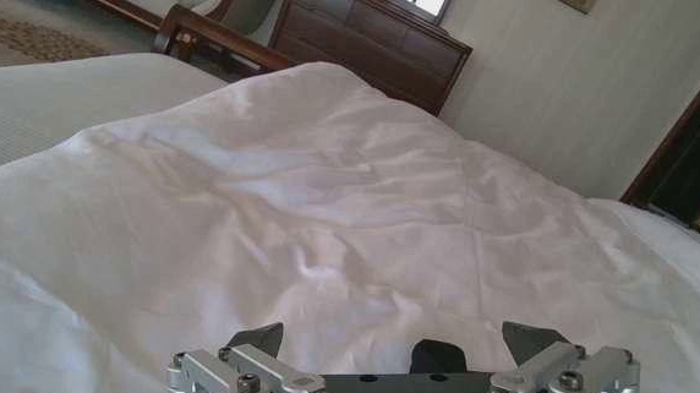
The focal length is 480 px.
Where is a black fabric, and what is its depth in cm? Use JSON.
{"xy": [435, 356], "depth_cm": 38.5}
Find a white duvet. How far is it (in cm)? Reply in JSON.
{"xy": [296, 197], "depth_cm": 62.1}
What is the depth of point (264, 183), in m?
0.611
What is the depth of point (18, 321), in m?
0.258
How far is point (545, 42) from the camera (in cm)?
321.2
